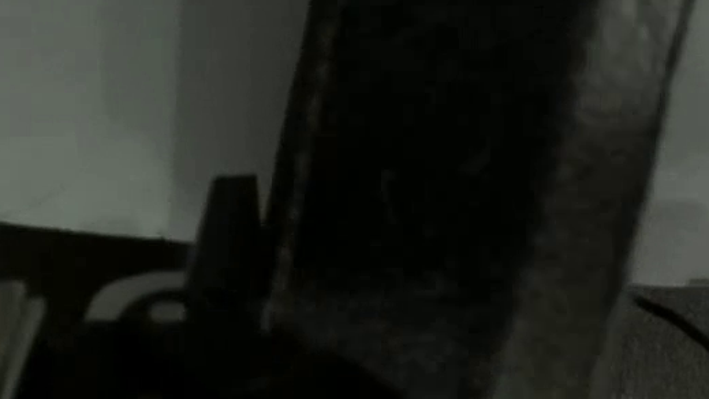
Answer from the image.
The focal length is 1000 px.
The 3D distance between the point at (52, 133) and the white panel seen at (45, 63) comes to 0.5 inches.
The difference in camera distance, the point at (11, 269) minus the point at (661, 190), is 39.0 inches.
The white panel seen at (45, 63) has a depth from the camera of 7.5 inches.
